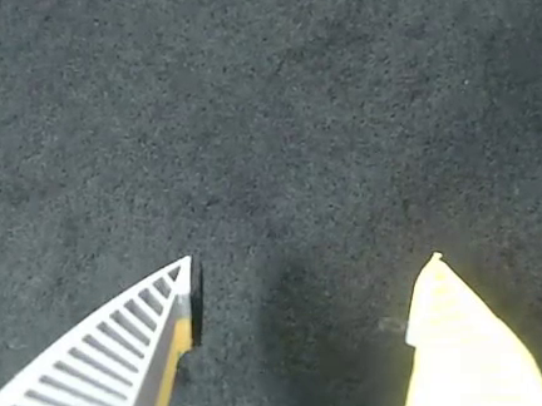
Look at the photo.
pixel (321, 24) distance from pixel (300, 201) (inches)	2
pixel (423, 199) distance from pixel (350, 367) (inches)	2
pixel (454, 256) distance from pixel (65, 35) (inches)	5
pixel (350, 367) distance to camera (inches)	6
